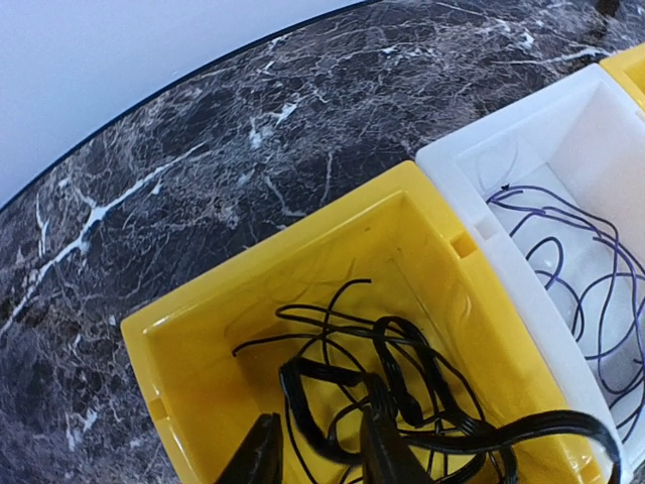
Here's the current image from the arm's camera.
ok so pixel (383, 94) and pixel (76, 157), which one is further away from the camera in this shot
pixel (76, 157)
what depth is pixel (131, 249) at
around 21.1 cm
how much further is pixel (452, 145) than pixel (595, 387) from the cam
around 3.4 cm
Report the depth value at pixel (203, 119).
around 23.8 cm
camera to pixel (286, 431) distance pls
around 15.7 cm
